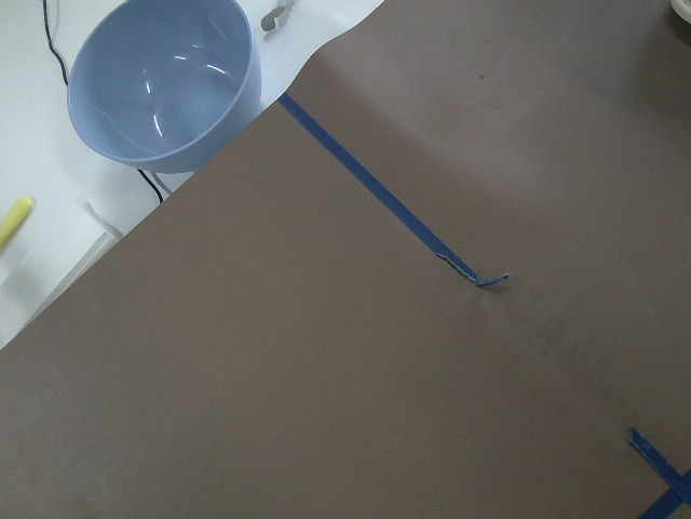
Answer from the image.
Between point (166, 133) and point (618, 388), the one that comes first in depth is point (618, 388).
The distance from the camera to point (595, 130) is thirty-six centimetres.
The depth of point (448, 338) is thirty-five centimetres.
